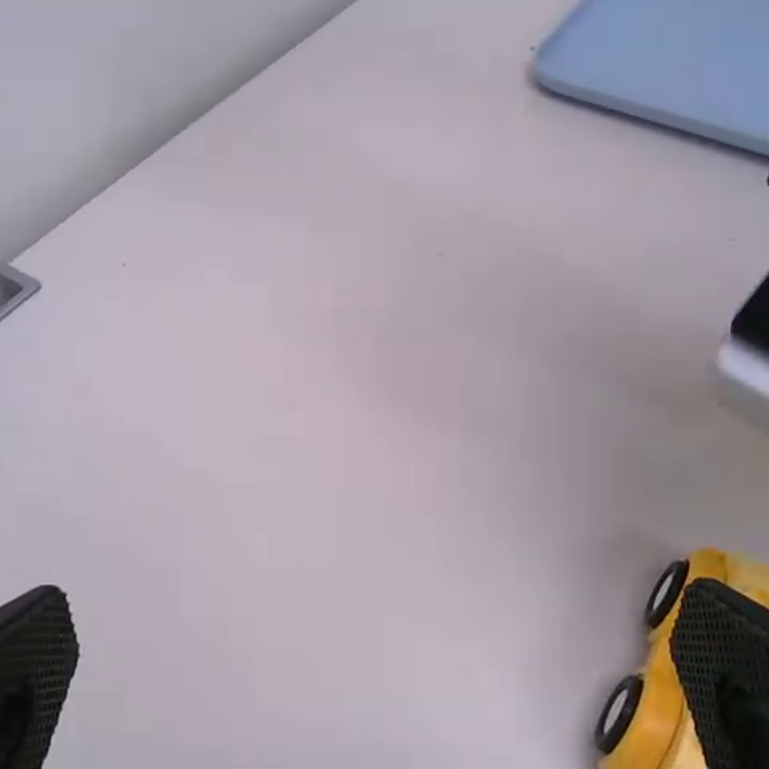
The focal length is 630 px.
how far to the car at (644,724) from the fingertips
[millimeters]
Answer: Roughly 144 millimeters.
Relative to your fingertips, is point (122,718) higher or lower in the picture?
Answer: Lower.
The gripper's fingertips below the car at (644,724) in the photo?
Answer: No.
